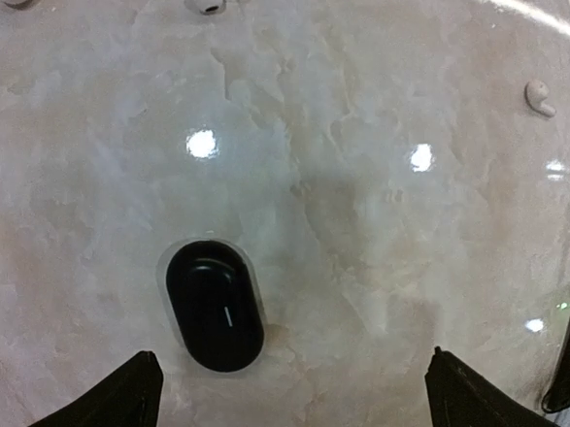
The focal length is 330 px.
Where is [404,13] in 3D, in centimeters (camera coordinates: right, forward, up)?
(6.7, 15.4, 11.3)

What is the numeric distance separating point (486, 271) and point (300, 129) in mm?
141

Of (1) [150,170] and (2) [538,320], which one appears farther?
(2) [538,320]

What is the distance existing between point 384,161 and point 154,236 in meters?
0.122

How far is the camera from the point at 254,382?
17.1 cm

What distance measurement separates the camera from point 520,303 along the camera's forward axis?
182 millimetres

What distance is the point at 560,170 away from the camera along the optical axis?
0.174 m

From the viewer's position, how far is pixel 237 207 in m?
0.159

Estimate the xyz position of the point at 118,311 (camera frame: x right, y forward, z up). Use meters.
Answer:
(-0.091, 0.160, -0.054)

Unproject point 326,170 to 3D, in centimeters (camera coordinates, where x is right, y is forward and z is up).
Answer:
(2.1, 16.1, 2.1)

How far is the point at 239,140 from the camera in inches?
6.12

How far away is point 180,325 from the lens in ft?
0.478

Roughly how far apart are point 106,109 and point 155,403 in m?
0.138

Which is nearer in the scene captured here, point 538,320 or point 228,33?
point 228,33

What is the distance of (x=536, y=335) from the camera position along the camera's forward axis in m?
0.188

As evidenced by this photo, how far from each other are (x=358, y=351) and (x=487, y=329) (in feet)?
0.303

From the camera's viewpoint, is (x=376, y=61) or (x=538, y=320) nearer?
(x=376, y=61)

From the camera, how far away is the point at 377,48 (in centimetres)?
15.5

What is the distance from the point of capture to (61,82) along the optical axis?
14.3cm

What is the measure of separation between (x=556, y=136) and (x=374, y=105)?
14.4 cm
